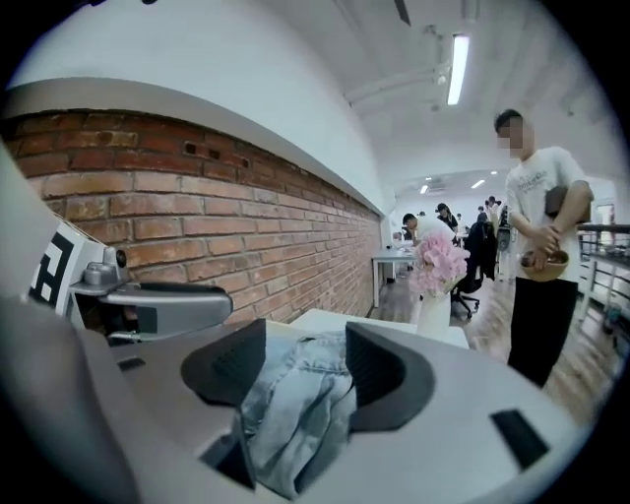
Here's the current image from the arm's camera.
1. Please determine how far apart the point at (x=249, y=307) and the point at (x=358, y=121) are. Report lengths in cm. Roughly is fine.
251 cm.
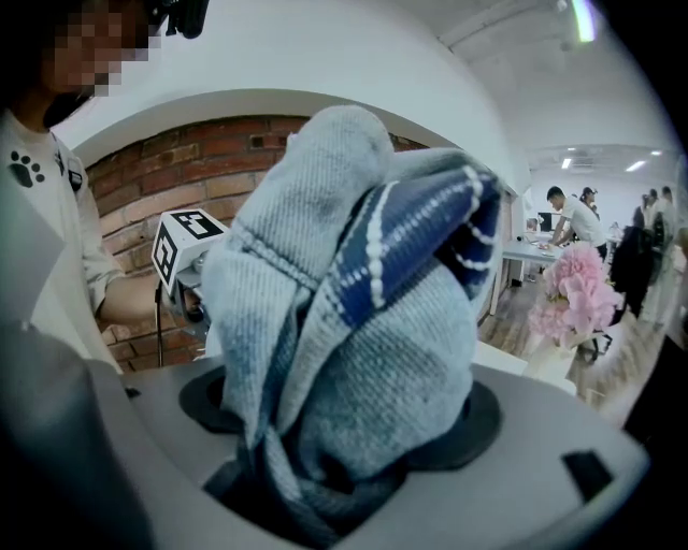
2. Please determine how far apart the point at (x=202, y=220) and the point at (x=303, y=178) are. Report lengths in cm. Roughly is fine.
19 cm.
